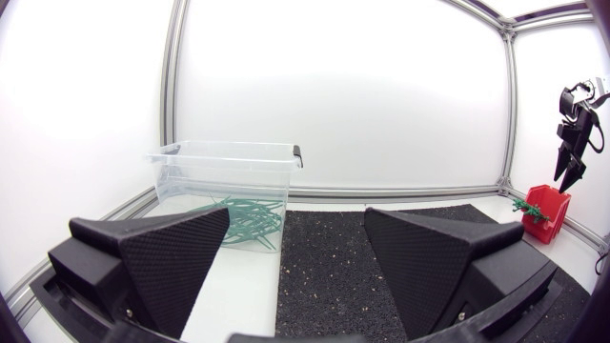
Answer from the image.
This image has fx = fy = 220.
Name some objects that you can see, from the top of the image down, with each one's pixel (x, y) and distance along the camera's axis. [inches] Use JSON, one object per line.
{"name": "clear plastic bin", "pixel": [252, 180], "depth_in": 12.6}
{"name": "green plastic plant", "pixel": [251, 219], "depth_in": 13.7}
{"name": "black speckled mat", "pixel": [332, 282], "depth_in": 10.9}

